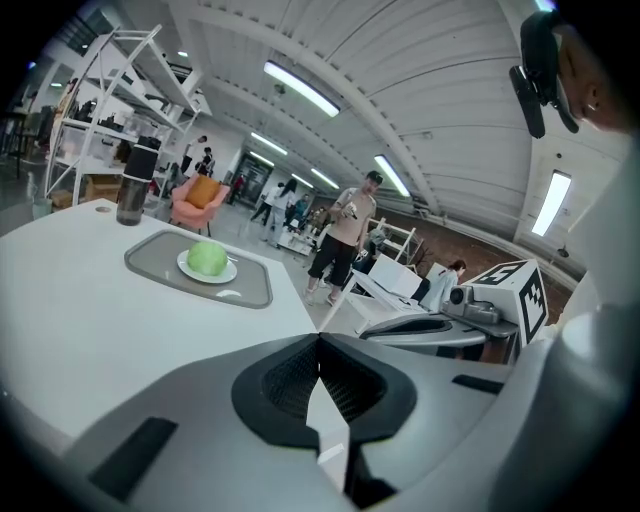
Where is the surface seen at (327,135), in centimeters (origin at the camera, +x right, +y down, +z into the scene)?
(21.8, -281.5, 296.6)

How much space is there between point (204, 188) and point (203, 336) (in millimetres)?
2421

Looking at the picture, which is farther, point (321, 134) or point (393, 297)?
point (321, 134)

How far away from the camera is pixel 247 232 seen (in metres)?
3.440

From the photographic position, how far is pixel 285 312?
370 millimetres

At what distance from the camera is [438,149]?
165.1cm

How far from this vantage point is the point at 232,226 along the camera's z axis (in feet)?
10.710

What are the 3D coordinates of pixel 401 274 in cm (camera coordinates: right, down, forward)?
(67.6, 14.6, 113.6)

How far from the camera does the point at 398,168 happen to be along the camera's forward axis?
2795 mm

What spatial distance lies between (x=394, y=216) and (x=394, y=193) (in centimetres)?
71.3

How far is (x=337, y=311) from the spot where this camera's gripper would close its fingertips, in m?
2.302

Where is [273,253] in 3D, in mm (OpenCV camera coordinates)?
(-936, -63, 3106)

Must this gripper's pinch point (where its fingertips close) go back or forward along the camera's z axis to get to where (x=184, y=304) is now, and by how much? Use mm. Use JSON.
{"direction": "forward", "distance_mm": 108}

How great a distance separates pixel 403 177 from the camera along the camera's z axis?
2.999 metres

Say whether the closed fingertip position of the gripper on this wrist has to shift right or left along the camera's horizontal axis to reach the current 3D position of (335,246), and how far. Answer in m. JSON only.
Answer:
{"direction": "right", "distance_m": 0.208}

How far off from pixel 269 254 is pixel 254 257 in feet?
8.165

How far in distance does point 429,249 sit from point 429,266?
1.408 feet

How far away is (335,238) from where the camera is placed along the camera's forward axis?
184.4 centimetres

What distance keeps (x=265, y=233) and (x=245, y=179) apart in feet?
9.975

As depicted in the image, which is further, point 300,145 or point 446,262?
point 300,145

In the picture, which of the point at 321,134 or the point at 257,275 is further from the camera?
the point at 321,134

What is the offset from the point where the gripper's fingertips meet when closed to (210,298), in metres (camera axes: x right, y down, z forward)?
(-0.231, 0.034, 0.160)

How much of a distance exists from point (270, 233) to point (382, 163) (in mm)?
2792

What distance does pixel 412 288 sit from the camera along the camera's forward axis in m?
1.303

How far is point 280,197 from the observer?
3.134 meters

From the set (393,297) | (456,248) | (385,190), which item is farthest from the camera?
(385,190)

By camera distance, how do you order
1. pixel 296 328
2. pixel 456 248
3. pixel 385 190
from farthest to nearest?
pixel 385 190
pixel 456 248
pixel 296 328
